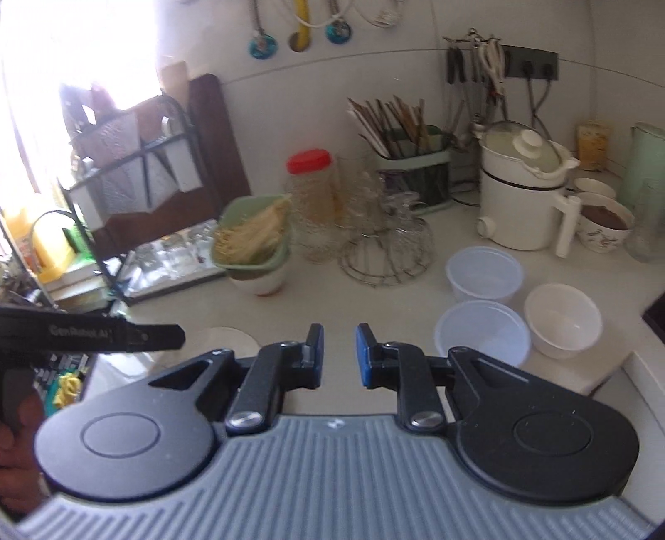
Operator: What's the distance to the point at (x=584, y=276) from the camera position?
(A) 9.1 inches
(B) 16.1 inches
(C) 28.5 inches
Robot: B
Operator: How far off is the white bowl at (x=563, y=317) from whoever took this picture?
(A) 13.9 inches
(B) 22.6 inches
Robot: A
Operator: Is the point at (x=551, y=330) nearer to the camera than the point at (x=548, y=224), or the other way round?
(A) the point at (x=548, y=224)
(B) the point at (x=551, y=330)
Robot: B
Operator: Depth to the white cooker at (x=520, y=199), please.
(A) 25.8 inches
(B) 17.3 inches
(C) 11.6 inches
(D) 7.8 inches
Robot: B
Operator: From where this photo was taken, how far away is the point at (x=582, y=379)?
(A) 10.8 inches
(B) 5.8 inches
Robot: A
